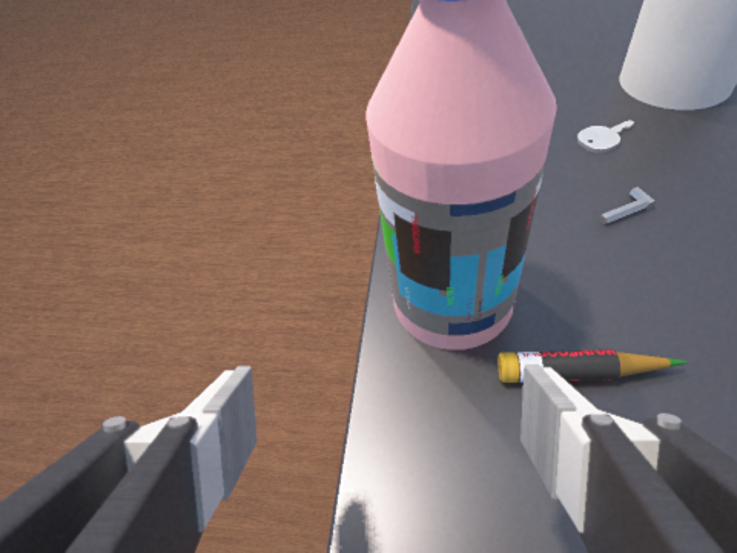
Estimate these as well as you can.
(1) Which is closer to the camera if you compare the mug located at <693, 49> and the spot at <461, 211>?
(A) the mug located at <693, 49>
(B) the spot at <461, 211>
Solution: B
(2) Distance between the hex key located at <630, 208> and the mug located at <693, 49> please
(A) 3.5 inches
(B) 5.3 inches
Solution: B
(3) please estimate depth for the marker located at <581, 364>
(A) 69.3 inches
(B) 17.1 inches
(C) 8.5 inches
(D) 34.5 inches
Solution: C
(4) Of the hex key located at <630, 208> and the spot at <568, 327>, which has the smaller depth?
(A) the spot at <568, 327>
(B) the hex key located at <630, 208>
Solution: A
(5) Is the bottle located at <459, 168> out past 4 inches from the camera?
(A) Yes
(B) No
Solution: A
(6) Compute the norm of the vector from the bottle located at <459, 168> to the marker located at <581, 364>.
(A) 1.1 inches
(B) 2.3 inches
(C) 5.0 inches
Solution: C
(7) Where along the depth axis is the spot at <508, 304>, counting from the camera?
(A) 16.9 inches
(B) 9.1 inches
Solution: B
(8) Depth order question: does the spot at <149, 220> come after the spot at <522, 228> going away from the camera?
(A) Yes
(B) No
Solution: A
